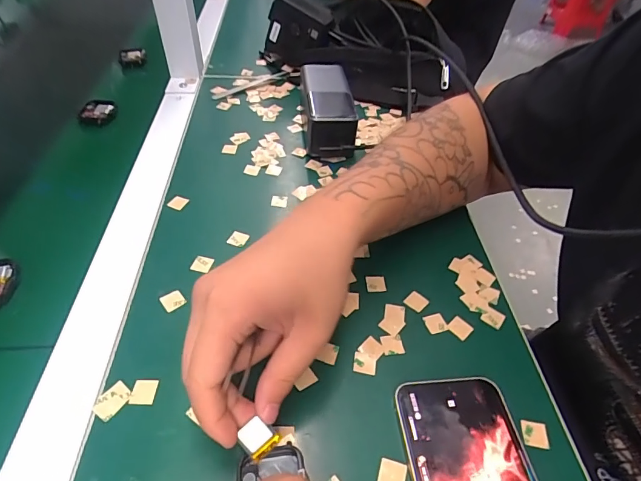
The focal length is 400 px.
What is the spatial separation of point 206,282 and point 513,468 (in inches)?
8.11

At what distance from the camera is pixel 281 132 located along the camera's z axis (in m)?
0.481

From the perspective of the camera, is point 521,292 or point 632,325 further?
point 521,292

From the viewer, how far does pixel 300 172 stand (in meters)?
0.433

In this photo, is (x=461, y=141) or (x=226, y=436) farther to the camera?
(x=461, y=141)

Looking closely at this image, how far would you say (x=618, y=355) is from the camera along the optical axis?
0.776ft

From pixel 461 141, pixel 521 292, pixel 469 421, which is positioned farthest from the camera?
pixel 521 292

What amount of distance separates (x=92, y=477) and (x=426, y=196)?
284 millimetres

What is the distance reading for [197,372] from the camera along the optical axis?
19.9cm

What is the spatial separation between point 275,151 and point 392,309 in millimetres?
233

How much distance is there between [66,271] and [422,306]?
86.9 cm

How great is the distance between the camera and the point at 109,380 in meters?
0.264

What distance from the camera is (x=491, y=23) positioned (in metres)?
0.935

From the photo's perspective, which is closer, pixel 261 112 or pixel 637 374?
pixel 637 374

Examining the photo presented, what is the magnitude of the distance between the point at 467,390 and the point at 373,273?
0.114 m

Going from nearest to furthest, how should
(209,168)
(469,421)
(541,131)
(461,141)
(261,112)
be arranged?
(469,421) < (541,131) < (461,141) < (209,168) < (261,112)

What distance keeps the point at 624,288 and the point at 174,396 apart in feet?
0.919

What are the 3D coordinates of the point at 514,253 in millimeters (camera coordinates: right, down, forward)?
(696, 47, 1454)

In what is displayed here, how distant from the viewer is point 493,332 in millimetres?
308

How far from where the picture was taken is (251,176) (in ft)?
1.390

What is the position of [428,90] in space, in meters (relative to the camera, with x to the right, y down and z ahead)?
(0.156, -0.218, 0.586)

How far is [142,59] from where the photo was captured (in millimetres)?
610

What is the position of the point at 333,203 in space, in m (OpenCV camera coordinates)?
(0.008, -0.023, 0.258)
